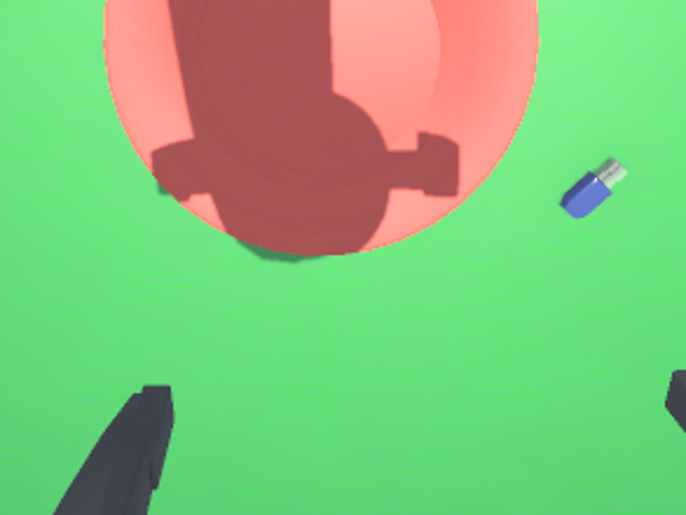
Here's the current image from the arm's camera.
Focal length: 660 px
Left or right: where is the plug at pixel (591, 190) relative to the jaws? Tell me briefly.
The answer is right.
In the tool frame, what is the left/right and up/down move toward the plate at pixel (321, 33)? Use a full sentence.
Move 0.3 inches to the left and 1.0 inches up to align with the plate at pixel (321, 33).
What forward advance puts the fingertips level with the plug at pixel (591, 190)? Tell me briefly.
Approx. 11.2 inches.
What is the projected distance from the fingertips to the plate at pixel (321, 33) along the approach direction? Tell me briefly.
11.7 inches ahead.
